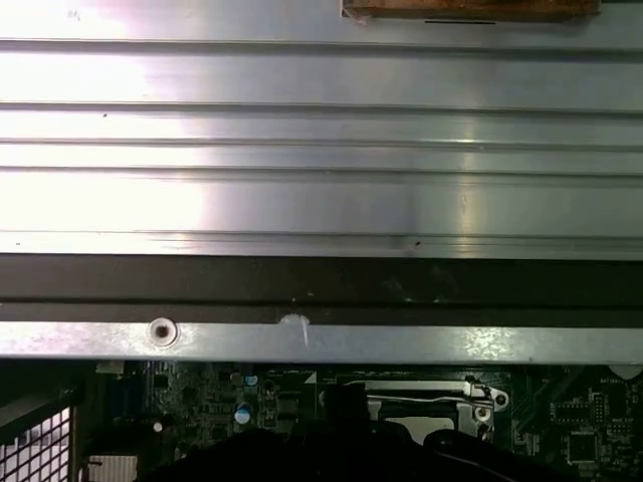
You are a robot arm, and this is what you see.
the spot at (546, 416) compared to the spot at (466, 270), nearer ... the spot at (466, 270)
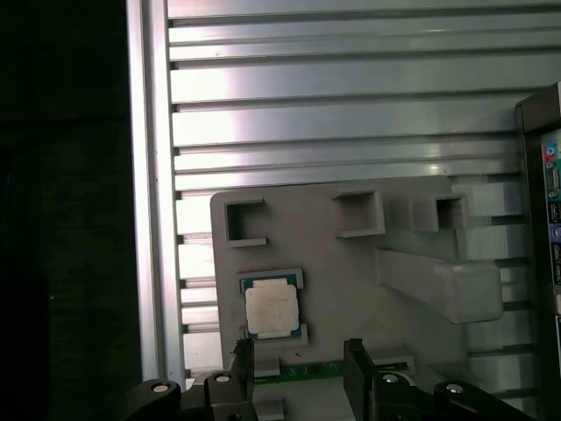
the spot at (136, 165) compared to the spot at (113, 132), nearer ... the spot at (136, 165)
